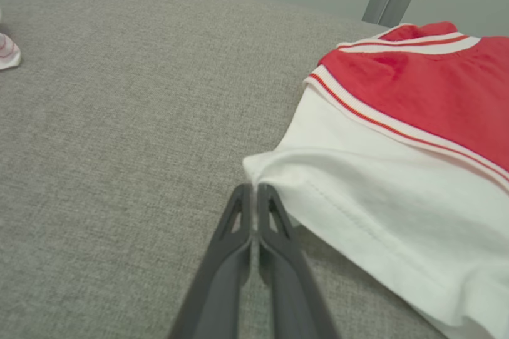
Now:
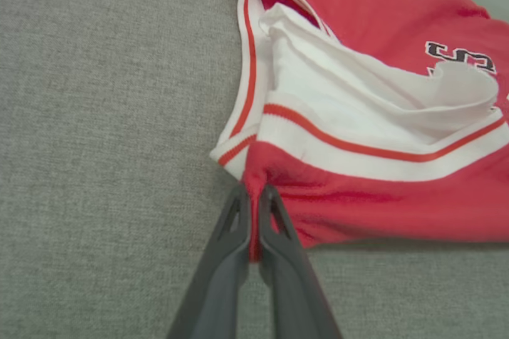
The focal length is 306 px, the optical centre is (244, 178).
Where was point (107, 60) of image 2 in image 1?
hidden
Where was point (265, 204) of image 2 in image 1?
on the gripper
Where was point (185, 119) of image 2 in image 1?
out of view
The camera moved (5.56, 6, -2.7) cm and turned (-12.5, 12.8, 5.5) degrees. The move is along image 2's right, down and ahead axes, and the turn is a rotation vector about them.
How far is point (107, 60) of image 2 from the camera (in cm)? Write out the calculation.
Match in image 1: hidden, so can't triangulate
Depth by eye: about 15.0 cm
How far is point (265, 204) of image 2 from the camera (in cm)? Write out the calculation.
Match in image 1: it moves with the camera, so can't triangulate
Depth by eye: about 9.4 cm
